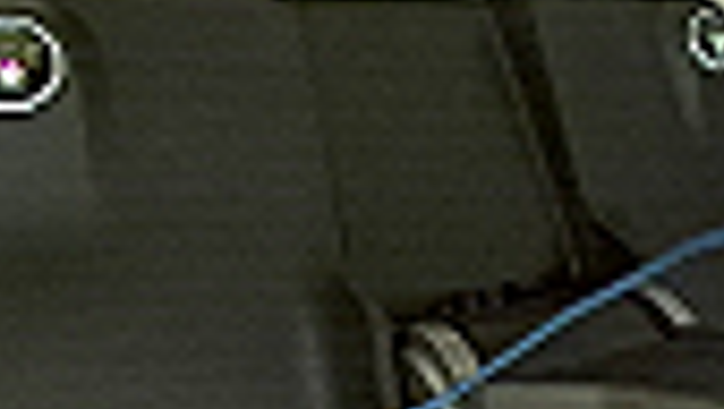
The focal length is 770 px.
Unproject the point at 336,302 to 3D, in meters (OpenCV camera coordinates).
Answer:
(-0.014, 0.058, 0.469)

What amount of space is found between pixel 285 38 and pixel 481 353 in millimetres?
239

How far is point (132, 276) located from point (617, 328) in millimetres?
277

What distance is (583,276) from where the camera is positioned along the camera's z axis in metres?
0.566

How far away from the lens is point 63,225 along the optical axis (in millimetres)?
451

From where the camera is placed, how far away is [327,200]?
48.9 cm

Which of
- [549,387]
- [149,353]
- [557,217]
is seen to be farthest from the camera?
[557,217]

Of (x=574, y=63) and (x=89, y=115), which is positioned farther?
(x=574, y=63)

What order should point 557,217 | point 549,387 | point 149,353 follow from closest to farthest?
point 549,387 → point 149,353 → point 557,217

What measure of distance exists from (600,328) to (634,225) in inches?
6.35

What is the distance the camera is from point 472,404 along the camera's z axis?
388 millimetres

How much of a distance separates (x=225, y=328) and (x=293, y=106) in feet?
0.468

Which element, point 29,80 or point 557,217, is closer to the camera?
point 29,80

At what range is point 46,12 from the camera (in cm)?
46.3

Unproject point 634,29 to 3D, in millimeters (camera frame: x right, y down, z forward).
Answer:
(228, -146, 621)

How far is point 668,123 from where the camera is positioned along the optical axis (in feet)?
2.006

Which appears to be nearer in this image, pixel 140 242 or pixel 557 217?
pixel 140 242

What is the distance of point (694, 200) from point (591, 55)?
143 mm

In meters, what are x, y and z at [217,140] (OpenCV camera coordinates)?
(-0.086, -0.039, 0.481)

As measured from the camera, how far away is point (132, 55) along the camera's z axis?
18.83 inches

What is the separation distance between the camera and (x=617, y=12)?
61.9 centimetres

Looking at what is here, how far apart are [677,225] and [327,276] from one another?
28.9cm

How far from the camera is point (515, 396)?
0.365 meters
